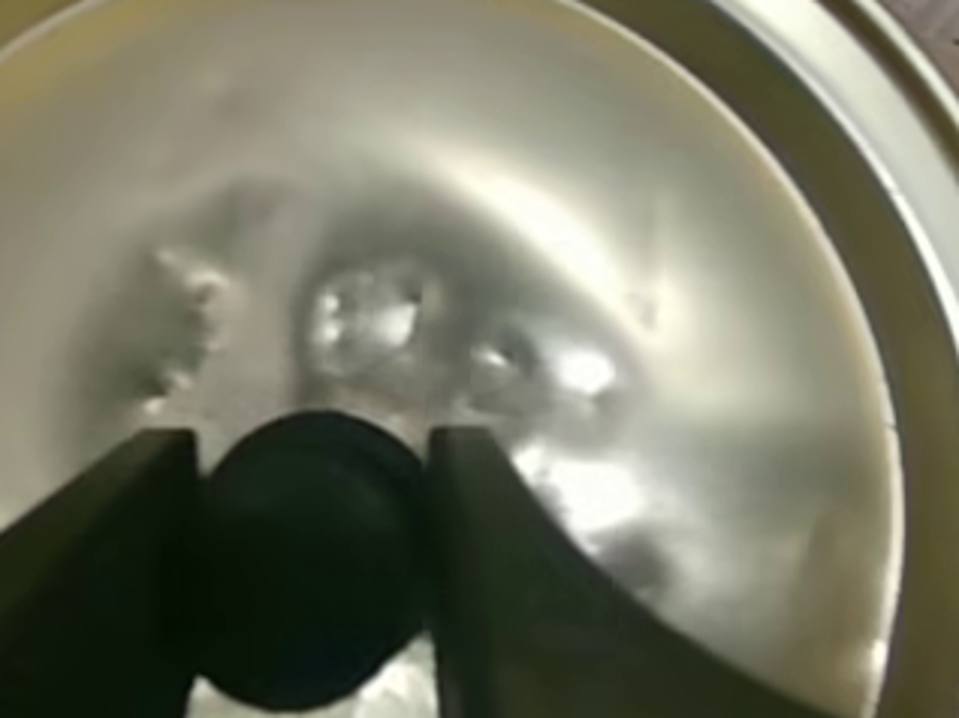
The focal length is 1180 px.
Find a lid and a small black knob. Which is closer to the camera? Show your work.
Lid: at (487, 167), depth ~ 14.2 cm
Small black knob: at (312, 583), depth ~ 11.3 cm
Compare the depths: 11.3 < 14.2
Closer: small black knob
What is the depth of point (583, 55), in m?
0.142
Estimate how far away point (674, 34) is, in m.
0.140
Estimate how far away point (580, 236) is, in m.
0.141
